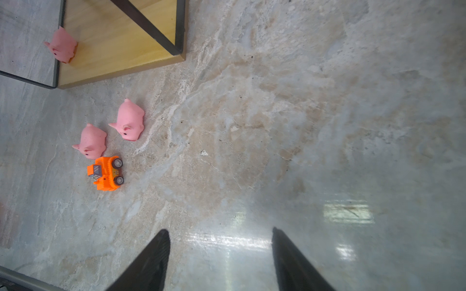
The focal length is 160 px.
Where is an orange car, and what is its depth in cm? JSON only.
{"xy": [104, 171], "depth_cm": 21.4}
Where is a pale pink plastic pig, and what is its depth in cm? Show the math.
Location: (62, 46)
Edge pixels: (53, 54), (72, 37)
Span in pixels = √((72 - 53)² + (54 - 37)²) = 25 px
Real span ≈ 4.1 cm
Depth = focal length · real span / span in pixels = 160 · 4.1 / 25 = 26.2 cm
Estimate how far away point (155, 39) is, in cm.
16.4
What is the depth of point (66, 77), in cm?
29.4
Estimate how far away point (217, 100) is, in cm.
18.3
